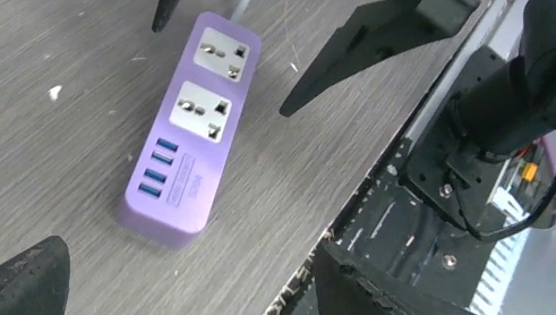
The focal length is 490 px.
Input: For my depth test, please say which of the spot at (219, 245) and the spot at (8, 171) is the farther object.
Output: Seen from the camera, of the spot at (219, 245) and the spot at (8, 171) the further one is the spot at (219, 245).
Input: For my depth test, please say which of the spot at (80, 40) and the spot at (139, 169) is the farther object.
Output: Seen from the camera, of the spot at (80, 40) and the spot at (139, 169) the further one is the spot at (80, 40).
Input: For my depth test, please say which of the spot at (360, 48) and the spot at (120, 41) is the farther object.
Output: Seen from the camera, of the spot at (360, 48) and the spot at (120, 41) the further one is the spot at (120, 41).
